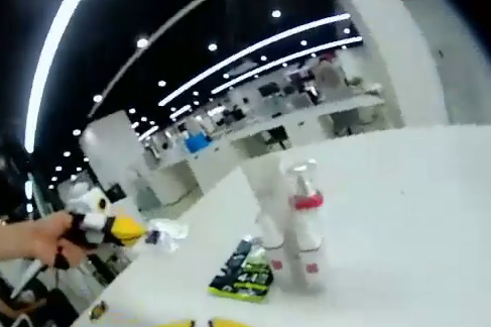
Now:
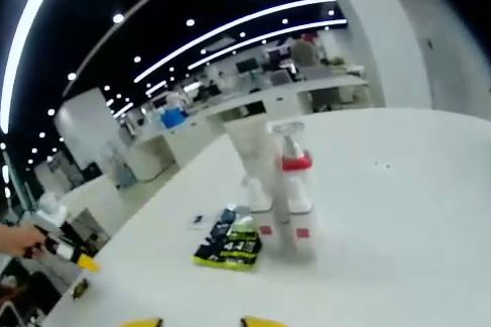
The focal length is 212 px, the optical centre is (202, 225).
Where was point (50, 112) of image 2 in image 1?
[76, 132]
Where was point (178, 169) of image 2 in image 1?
[201, 195]
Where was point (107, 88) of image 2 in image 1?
[132, 111]
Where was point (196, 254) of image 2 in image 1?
[211, 284]
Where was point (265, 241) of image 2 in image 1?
[277, 275]
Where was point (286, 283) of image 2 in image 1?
[295, 315]
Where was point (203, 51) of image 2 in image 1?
[226, 76]
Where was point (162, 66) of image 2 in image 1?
[187, 90]
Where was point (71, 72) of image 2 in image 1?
[97, 94]
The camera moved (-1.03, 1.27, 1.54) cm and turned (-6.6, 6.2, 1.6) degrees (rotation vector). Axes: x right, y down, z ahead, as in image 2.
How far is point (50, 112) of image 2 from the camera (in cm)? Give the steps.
Same point in image 1: (76, 132)
Lens distortion: too large to triangulate
Estimated depth ≈ 325.1 cm
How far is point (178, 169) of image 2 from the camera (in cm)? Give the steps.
Same point in image 1: (201, 195)
Lens distortion: small
Corrected for the turn = (201, 195) rotated by (6.6, -6.2, -1.6) degrees = (176, 170)
Parallax in x = 176 - 178 = -2 px, too small to triangulate
Estimated depth ≈ 347.3 cm
